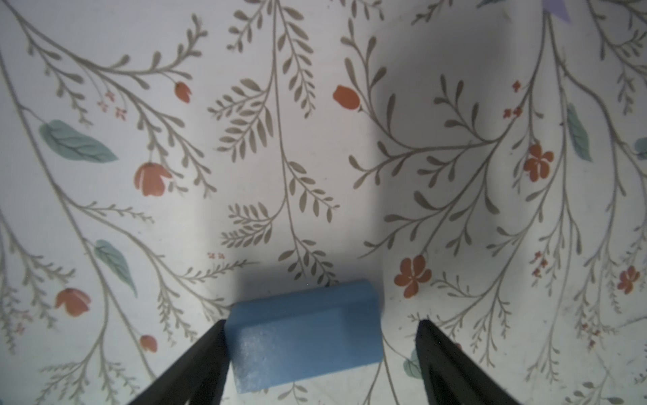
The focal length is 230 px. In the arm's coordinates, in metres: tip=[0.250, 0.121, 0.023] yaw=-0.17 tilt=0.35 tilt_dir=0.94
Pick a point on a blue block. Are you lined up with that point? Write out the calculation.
Blue block: at (304, 336)
Where the gripper would land: (323, 330)
Gap right in the picture ≈ -0.009 m
Gap up in the picture ≈ 0.004 m
Picture right, in the arm's axes = (cos(yaw), sin(yaw)) = (cos(-0.17), sin(-0.17)) = (0.986, -0.169)
Picture up, in the arm's axes = (-sin(yaw), cos(yaw)) = (0.169, 0.986)
Move = gap right × picture right + gap up × picture up = -0.009 × (0.986, -0.169) + 0.004 × (0.169, 0.986) = (-0.008, 0.005) m
New position = tip + move = (0.250, 0.121) + (-0.008, 0.005) = (0.242, 0.126) m
Distance to move = √((-0.008)² + 0.005²) = 0.009 m
Lined up (within 0.02 m)? 0.009 < 0.02, so yes
